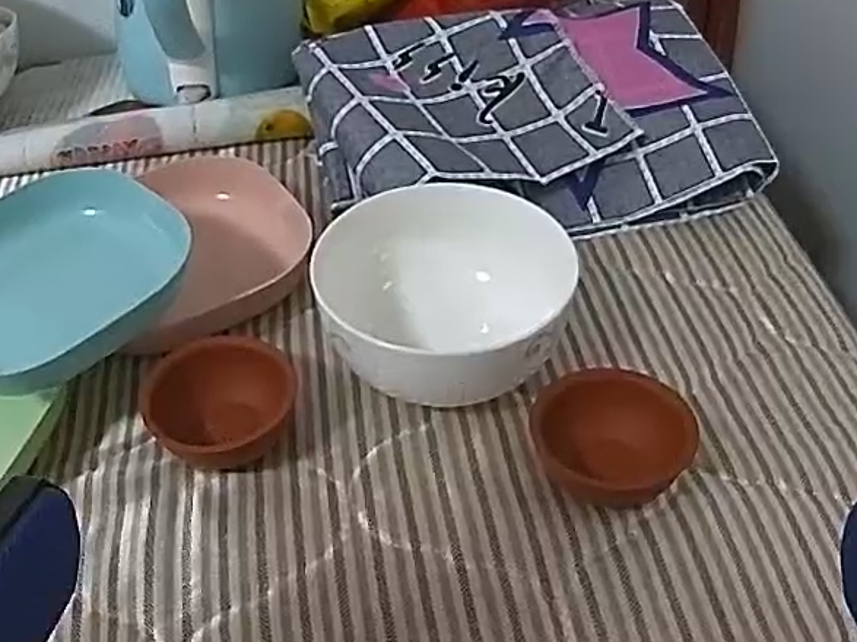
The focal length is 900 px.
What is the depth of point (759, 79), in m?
0.770
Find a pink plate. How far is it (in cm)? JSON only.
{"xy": [241, 237], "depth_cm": 51.9}
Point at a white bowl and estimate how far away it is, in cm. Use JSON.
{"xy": [446, 288], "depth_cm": 45.3}
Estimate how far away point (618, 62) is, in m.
0.573
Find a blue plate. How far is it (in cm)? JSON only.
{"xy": [51, 280], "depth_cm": 42.8}
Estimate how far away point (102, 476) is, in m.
0.379
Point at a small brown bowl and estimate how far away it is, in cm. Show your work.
Pixel: (219, 397)
Edges: (139, 402), (297, 402)
Span in the image = 297 - 139 = 158 px
Real span ≈ 7.2 cm
Depth = focal length · real span / span in the image = 900 · 7.2 / 158 = 41.0 cm
